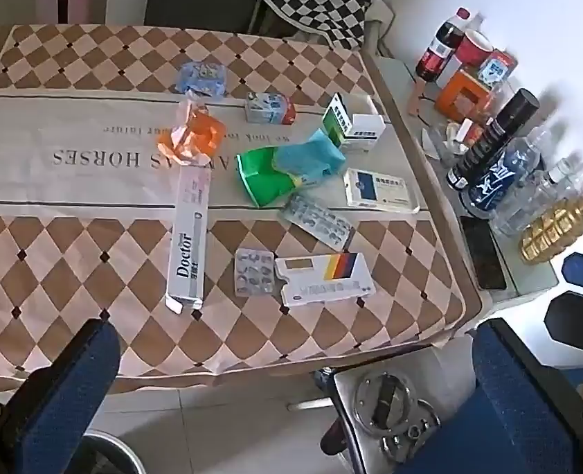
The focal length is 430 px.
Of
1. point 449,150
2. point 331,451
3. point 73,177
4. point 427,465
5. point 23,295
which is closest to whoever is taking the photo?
point 23,295

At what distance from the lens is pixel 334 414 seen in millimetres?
1269

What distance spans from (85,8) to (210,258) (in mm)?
1321

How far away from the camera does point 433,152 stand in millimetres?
840

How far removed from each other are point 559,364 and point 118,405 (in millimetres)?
1135

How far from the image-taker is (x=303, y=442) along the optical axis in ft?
3.931

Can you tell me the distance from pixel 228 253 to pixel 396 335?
0.283 meters

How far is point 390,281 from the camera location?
644 millimetres

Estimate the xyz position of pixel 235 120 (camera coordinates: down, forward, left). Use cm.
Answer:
(-19.8, 70.6, 9.6)

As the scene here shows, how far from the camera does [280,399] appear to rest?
1247 mm

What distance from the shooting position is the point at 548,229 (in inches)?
27.94

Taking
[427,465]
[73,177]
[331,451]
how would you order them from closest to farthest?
[73,177] → [427,465] → [331,451]

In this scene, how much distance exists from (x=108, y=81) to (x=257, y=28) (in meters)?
0.818

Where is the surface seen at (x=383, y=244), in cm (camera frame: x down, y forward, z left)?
(1.3, 67.5, -14.9)

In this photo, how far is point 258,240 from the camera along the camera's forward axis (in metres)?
0.602

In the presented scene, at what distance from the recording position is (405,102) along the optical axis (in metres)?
0.910

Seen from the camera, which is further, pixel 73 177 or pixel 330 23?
pixel 330 23

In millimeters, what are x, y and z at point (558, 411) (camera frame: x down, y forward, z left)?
(40, 74, -58)

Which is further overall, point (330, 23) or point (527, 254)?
point (330, 23)

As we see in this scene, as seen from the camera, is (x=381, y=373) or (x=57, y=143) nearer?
(x=57, y=143)

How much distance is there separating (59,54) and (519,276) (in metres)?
0.990

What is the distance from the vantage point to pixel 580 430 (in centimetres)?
6.7

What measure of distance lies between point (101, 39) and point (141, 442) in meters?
1.027
